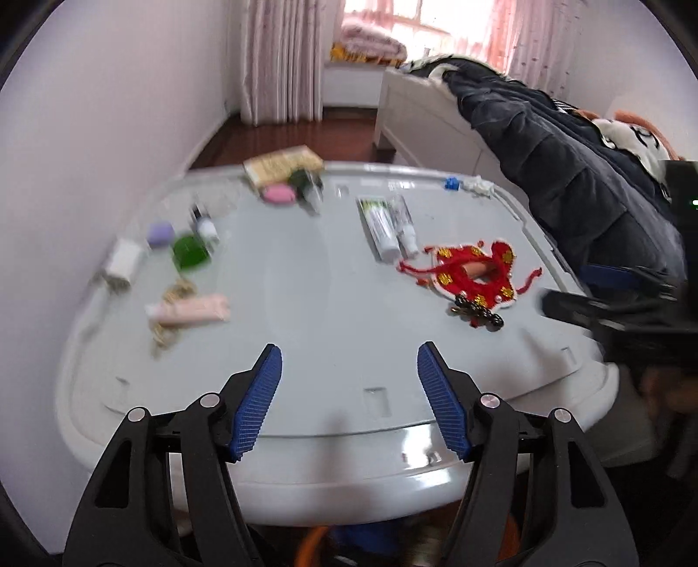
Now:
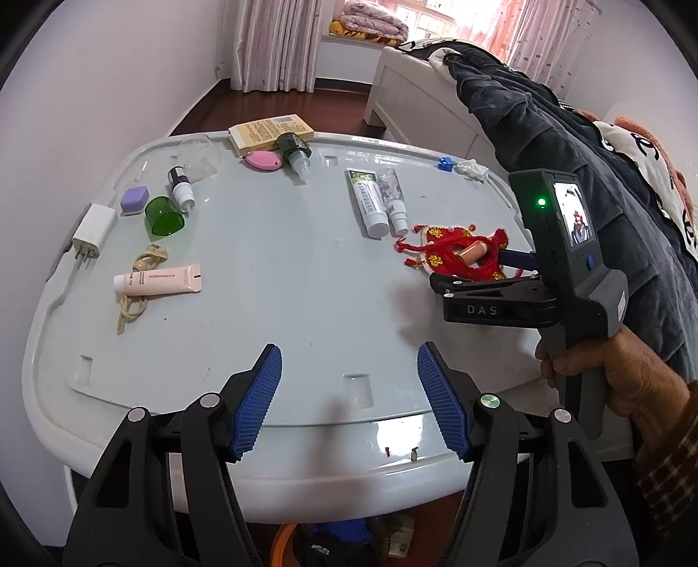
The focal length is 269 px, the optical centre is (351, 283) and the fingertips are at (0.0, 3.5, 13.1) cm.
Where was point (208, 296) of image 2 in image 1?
[236, 323]
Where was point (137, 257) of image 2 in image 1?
[167, 289]
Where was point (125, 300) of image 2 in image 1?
[158, 328]
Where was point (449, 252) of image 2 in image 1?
[459, 270]
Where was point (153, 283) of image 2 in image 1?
[185, 313]
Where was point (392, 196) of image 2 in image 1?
[401, 220]
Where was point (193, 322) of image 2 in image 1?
[224, 347]
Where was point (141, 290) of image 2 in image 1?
[173, 319]
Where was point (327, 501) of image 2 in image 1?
[342, 504]
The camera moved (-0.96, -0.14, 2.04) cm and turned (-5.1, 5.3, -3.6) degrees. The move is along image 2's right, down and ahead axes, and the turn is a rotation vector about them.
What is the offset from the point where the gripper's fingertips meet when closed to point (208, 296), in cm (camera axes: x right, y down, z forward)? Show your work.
In image 1: (236, 323)
Lens distortion: too large to triangulate
Depth by eye ≈ 19.3 cm
Right of the camera ≈ -11.3 cm
Down from the camera ≈ 1.0 cm
From the fingertips = (right, down, depth) - fingertips = (-11.3, 1.0, 19.3) - (0.0, 3.5, 13.1) = (-11.3, -2.5, 6.2) cm
Would closing now pinch that exact spot? no
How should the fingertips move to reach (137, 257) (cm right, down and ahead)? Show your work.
In image 1: (167, 289)
Lens distortion: too large to triangulate
Depth by eye ≈ 18.3 cm
Right of the camera ≈ -19.0 cm
Down from the camera ≈ -2.3 cm
From the fingertips = (right, down, depth) - fingertips = (-19.0, -2.3, 18.3) - (0.0, 3.5, 13.1) = (-19.0, -5.8, 5.2) cm
Would closing now pinch that exact spot? no
